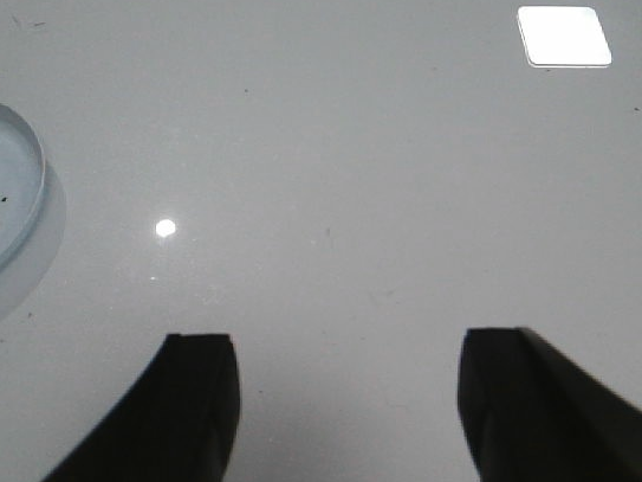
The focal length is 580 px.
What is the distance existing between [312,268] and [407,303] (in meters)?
0.07

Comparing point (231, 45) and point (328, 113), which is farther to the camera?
point (231, 45)

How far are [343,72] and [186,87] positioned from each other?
0.430 feet

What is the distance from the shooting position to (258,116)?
0.46m

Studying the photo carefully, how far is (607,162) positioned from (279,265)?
265 mm

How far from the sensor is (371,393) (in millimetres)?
356

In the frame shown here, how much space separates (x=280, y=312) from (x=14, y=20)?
1.201 feet

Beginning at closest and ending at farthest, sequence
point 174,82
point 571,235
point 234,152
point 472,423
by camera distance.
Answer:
point 472,423 → point 571,235 → point 234,152 → point 174,82

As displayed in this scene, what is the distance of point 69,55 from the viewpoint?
49.5cm

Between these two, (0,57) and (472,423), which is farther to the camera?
(0,57)

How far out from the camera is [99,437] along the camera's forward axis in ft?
0.28

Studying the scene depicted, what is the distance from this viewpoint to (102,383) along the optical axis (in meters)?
0.36

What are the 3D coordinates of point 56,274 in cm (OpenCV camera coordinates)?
(-17.5, 2.2, 39.3)

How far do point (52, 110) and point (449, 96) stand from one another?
319mm

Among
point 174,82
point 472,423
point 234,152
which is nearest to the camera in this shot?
point 472,423

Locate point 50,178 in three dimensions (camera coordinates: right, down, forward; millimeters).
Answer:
(-198, -46, 432)

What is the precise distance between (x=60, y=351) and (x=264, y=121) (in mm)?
219

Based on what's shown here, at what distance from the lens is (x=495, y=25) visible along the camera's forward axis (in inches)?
20.52

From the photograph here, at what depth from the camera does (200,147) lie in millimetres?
447

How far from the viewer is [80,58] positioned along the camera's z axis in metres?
0.49

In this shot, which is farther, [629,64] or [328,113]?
[629,64]

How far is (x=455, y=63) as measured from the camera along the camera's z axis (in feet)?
1.63

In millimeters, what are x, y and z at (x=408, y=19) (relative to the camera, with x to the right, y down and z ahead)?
(80, -202, 523)
